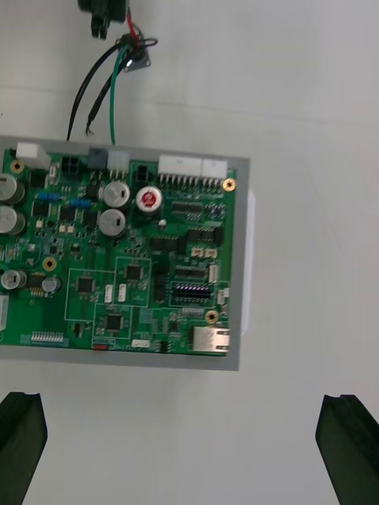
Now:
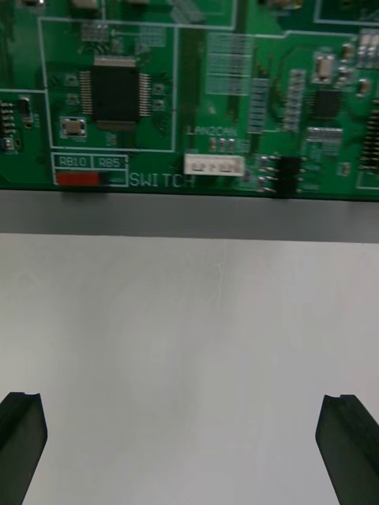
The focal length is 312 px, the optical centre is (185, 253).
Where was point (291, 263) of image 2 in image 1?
[210, 388]
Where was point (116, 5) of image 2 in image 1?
[116, 301]
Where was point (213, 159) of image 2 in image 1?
[141, 341]
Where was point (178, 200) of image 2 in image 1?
[130, 353]
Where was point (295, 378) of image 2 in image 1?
[221, 480]
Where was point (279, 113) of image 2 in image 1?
[161, 328]
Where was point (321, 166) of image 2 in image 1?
[175, 343]
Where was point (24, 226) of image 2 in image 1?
[78, 361]
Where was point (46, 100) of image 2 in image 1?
[93, 323]
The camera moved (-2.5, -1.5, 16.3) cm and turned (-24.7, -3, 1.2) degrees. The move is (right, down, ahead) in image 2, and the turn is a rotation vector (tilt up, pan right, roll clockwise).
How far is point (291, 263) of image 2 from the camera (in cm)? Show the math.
Same point in image 1: (210, 388)
Lens distortion: small
Without the rotation = (210, 388) rotated by (24.7, 3, -1.2) degrees = (225, 246)
Shift in x = 225 - 291 = -66 px
Pixels from centre = 225 - 185 = 40 px
Depth = (focal length × move right - pixels from centre × move ahead) / shift = (312 × (-2.5) - 40 × 16.3) / (-66) = (-780 - 652) / (-66) = -1432 / (-66) = 21.7 cm
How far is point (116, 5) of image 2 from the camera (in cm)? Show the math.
Same point in image 1: (116, 301)
Lens distortion: too large to triangulate
Estimated depth ≈ 5.8 cm
